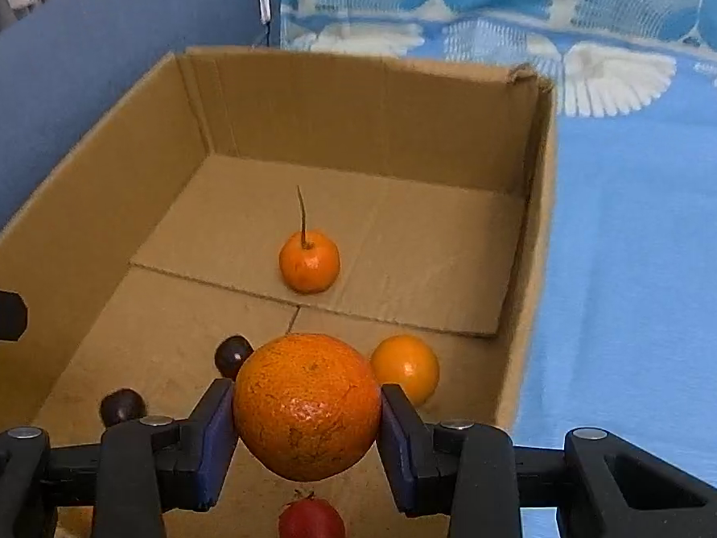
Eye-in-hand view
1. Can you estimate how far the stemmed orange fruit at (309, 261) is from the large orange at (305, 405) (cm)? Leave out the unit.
25.0
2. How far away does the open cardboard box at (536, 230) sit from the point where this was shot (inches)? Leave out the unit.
10.5
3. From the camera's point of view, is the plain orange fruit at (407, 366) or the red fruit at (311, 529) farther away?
plain orange fruit
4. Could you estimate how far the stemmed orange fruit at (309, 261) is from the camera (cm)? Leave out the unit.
37.1
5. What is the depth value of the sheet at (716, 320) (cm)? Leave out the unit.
34.2
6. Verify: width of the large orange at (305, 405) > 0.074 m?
No.
